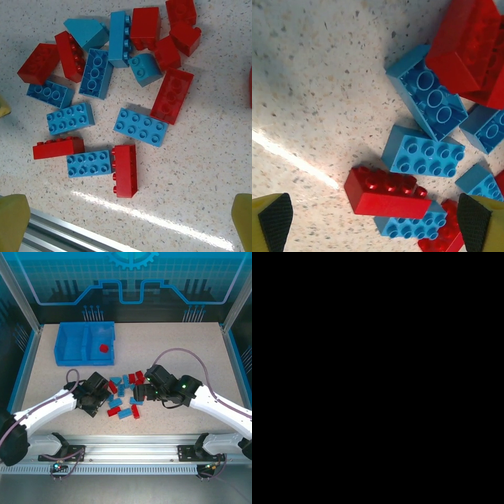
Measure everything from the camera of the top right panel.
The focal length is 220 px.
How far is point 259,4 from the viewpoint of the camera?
4.40 inches

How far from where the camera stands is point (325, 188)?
0.562ft

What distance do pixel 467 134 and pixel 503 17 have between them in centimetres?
9.2

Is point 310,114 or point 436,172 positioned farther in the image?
point 436,172

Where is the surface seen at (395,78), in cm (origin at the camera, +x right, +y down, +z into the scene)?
(1.1, -3.0, 13.5)

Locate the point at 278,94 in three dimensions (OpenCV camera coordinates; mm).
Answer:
(-62, -20, 132)

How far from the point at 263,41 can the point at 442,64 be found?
4.00 inches

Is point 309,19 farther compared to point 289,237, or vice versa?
point 289,237

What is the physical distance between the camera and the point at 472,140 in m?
0.193

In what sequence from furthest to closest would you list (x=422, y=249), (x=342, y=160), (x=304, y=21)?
1. (x=422, y=249)
2. (x=342, y=160)
3. (x=304, y=21)

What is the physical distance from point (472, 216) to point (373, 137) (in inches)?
3.90

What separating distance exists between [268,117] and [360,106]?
0.201ft

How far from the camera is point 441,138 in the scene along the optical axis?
164 millimetres

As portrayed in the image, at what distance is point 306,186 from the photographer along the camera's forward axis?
0.539 feet

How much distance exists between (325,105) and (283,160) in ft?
0.159

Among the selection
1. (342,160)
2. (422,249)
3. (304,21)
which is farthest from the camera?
(422,249)

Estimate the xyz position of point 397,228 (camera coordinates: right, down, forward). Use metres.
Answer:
(0.016, 0.089, 0.189)

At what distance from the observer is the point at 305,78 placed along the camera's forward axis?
5.31 inches

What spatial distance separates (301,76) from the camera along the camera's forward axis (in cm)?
13.3

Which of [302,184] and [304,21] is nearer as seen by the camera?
[304,21]

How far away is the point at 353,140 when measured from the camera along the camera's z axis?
0.538 feet

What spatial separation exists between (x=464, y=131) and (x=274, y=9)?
0.167 metres

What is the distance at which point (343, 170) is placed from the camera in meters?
0.171
